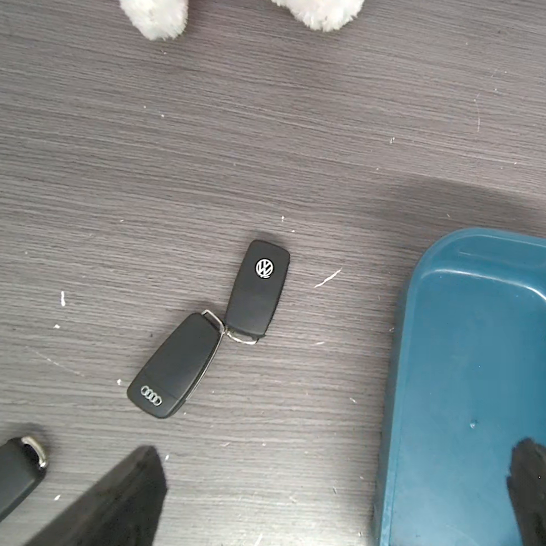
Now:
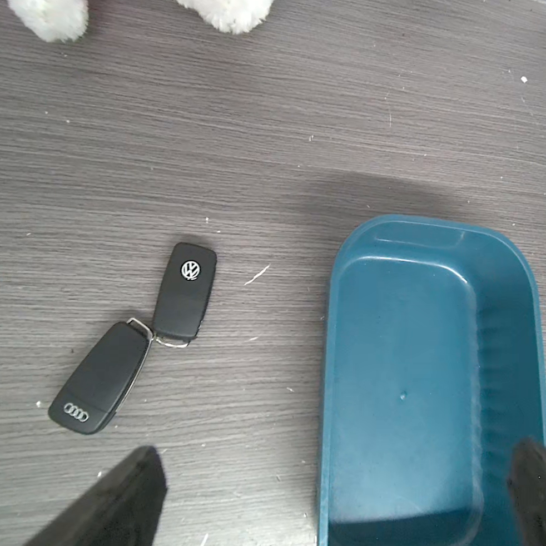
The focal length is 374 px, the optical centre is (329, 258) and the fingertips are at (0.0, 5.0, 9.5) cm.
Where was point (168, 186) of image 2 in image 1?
[248, 183]
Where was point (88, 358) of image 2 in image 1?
[165, 344]
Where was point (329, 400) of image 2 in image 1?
[396, 417]
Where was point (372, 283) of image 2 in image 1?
[448, 299]
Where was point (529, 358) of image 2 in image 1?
out of view
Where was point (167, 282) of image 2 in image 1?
[241, 278]
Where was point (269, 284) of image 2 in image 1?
[339, 289]
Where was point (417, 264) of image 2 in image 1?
[499, 282]
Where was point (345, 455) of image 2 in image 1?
[405, 478]
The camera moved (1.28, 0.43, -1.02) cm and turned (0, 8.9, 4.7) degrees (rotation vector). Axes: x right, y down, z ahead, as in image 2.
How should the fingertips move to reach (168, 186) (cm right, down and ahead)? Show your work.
In image 1: (248, 183)
Lens distortion: small, but non-square pixels can throw off triangulation
Depth by eye ≈ 29.3 cm
Right of the camera ≈ -12.7 cm
Down from the camera ≈ -5.3 cm
Offset = (right, down, depth) - fingertips = (-12.7, -5.3, 29.3) - (0.0, 5.0, 9.5) = (-12.7, -10.3, 19.8) cm
Between the fingers? no
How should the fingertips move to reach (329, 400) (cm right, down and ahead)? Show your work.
In image 1: (396, 417)
Lens distortion: small
Without the rotation = (396, 417) rotated by (0, -8.9, -4.7) degrees = (350, 411)
Parallax in x = 350 - 329 = 21 px
Pixels from centre = 350 - 329 = 21 px
Depth = (focal length × move right - pixels from centre × move ahead) / parallax = (374 × 1.28 - 21 × (-1.02)) / 21 = (478.72 - (-21.42)) / 21 = 500.14 / 21 = 23.8 cm
Right of the camera ≈ 0.0 cm
Down from the camera ≈ 8.5 cm
Offset = (right, down, depth) - fingertips = (0.0, 8.5, 23.8) - (0.0, 5.0, 9.5) = (0.0, 3.5, 14.3) cm
Between the fingers? no
